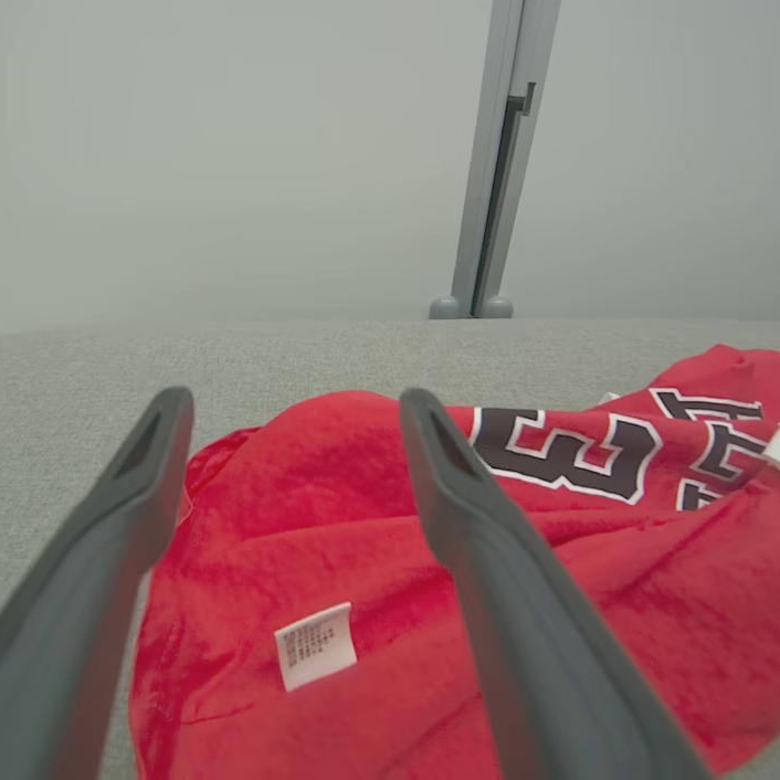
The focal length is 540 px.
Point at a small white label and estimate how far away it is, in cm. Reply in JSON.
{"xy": [311, 640], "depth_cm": 18.4}
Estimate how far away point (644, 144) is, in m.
0.602
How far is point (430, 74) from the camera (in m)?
0.577
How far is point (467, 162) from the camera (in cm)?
62.8
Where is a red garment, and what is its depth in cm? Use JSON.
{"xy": [738, 590], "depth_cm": 17.8}
